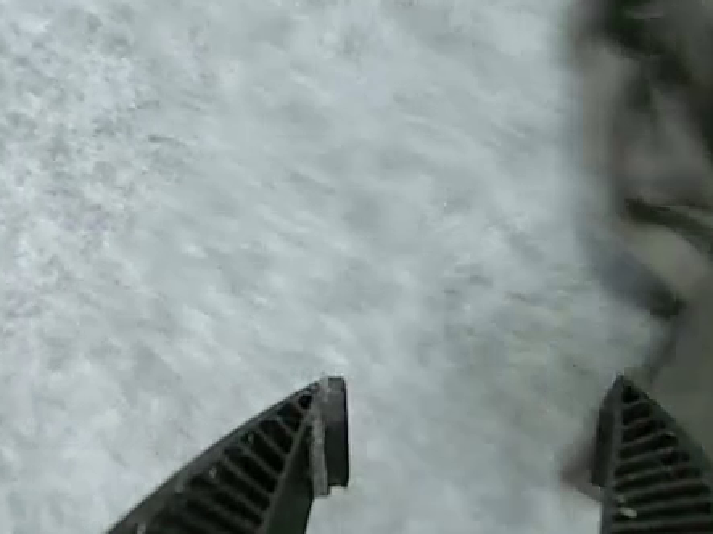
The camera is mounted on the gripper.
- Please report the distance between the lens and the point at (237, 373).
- Around 16.8 centimeters.
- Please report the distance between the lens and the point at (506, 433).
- Around 17.2 centimeters.
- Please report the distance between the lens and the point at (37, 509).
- Around 17.3 centimeters.
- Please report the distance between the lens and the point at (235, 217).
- Around 16.3 centimeters.
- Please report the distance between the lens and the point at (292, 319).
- Around 16.6 centimeters.
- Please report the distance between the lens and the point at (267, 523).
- Around 9.3 centimeters.
